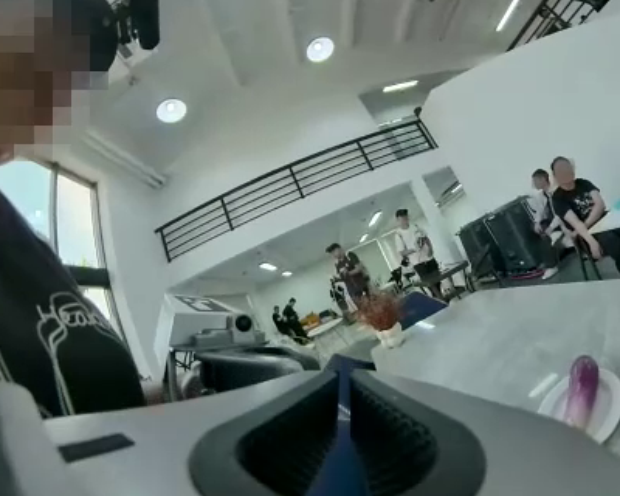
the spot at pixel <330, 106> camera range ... 4.86 m
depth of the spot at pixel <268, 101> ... 4.99 m
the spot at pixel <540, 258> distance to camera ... 2.15 m
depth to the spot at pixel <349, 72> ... 4.93 m
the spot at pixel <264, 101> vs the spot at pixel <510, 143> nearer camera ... the spot at pixel <510, 143>
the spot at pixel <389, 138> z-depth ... 4.66 m
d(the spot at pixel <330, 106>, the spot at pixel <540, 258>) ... 4.96 m
